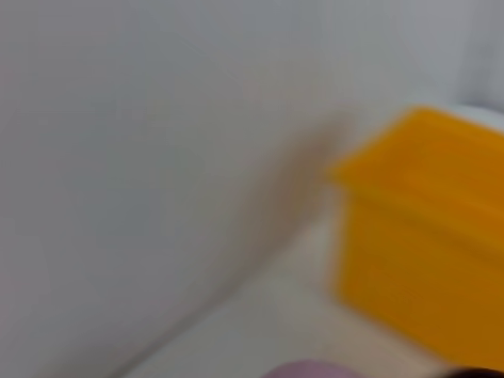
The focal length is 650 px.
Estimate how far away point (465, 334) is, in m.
0.444
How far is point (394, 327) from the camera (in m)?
0.483
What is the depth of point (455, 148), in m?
0.522
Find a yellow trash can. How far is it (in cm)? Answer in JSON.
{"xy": [428, 256], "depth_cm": 43.5}
